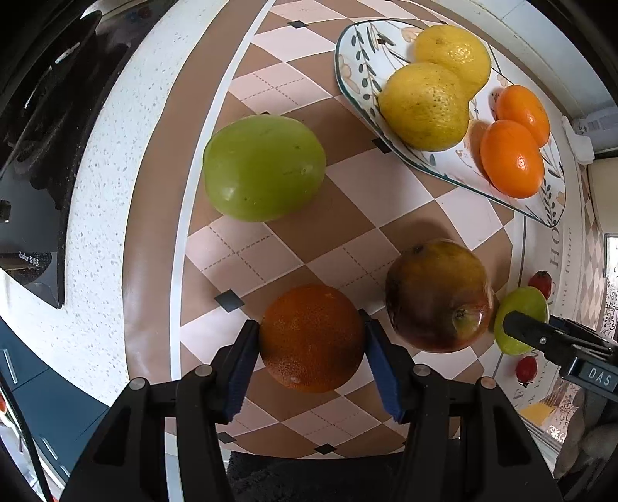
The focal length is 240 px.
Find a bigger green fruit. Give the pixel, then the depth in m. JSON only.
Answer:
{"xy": [265, 168], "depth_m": 0.091}

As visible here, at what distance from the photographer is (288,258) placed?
14.5cm

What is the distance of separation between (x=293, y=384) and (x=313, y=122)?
15.8 centimetres

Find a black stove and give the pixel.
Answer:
(43,128)

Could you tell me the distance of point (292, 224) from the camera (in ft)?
0.472

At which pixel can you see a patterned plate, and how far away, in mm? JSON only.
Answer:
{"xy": [355, 77], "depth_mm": 123}

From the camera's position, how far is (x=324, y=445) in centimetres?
15.6

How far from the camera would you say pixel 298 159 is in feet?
0.316

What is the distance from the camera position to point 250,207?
0.328ft

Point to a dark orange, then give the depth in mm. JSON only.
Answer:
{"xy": [312, 338], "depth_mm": 97}

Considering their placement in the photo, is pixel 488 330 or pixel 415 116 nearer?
pixel 415 116

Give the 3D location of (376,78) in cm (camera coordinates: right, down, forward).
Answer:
(4.8, -13.7, 13.3)

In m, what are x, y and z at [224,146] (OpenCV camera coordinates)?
(-0.037, -0.050, 0.089)

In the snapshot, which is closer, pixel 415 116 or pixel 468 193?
pixel 415 116

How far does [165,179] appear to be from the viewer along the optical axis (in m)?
0.133

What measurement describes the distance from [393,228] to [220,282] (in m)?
0.118

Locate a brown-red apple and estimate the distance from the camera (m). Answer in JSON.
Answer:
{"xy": [438, 295], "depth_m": 0.099}

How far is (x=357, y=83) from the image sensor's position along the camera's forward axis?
123 mm

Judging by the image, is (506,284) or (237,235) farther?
(506,284)

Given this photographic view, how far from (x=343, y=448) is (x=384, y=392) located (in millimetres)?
139

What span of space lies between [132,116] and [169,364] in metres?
0.202

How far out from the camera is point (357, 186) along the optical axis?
14.6 cm
